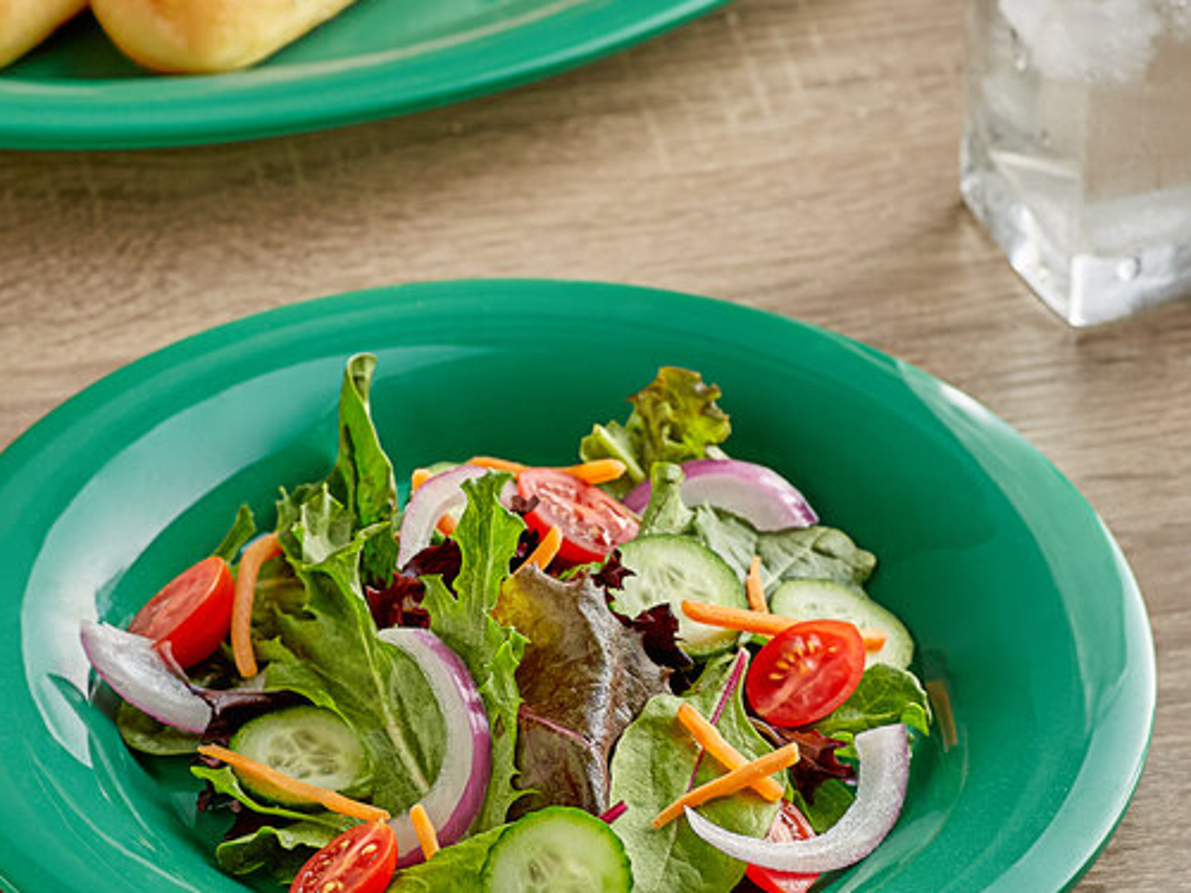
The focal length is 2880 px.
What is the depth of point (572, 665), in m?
0.555
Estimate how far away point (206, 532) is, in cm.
63.1
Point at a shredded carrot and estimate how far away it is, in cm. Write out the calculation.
Pixel: (758, 622)
Edge pixels: (680, 608), (884, 641)
Span in the image = sqrt((884 - 680)**2 + (641 - 608)**2) = 207 px
True span ~ 4.1 cm
Distance from the camera = focal length * true span / span in the image = 2880 * 4.1 / 207 = 57.0 cm
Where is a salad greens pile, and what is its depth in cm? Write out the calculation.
Pixel: (529, 684)
Edge pixels: (122, 720), (908, 648)
Span in the image = sqrt((908 - 122)**2 + (720 - 648)**2) = 789 px
True span ~ 15.4 cm
Distance from the camera = focal length * true span / span in the image = 2880 * 15.4 / 789 = 56.2 cm
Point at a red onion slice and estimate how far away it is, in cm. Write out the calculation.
Pixel: (460, 744)
Edge pixels: (439, 637), (451, 841)
Span in the image = sqrt((451 - 439)**2 + (841 - 637)**2) = 204 px
True span ~ 3.9 cm
Distance from the camera = focal length * true span / span in the image = 2880 * 3.9 / 204 = 55.1 cm
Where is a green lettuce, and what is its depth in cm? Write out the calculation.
Pixel: (482, 629)
Edge pixels: (472, 482), (496, 820)
Span in the image = sqrt((496 - 472)**2 + (820 - 482)**2) = 339 px
True span ~ 6.6 cm
Distance from the camera = focal length * true span / span in the image = 2880 * 6.6 / 339 = 56.1 cm
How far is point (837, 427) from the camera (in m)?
0.646
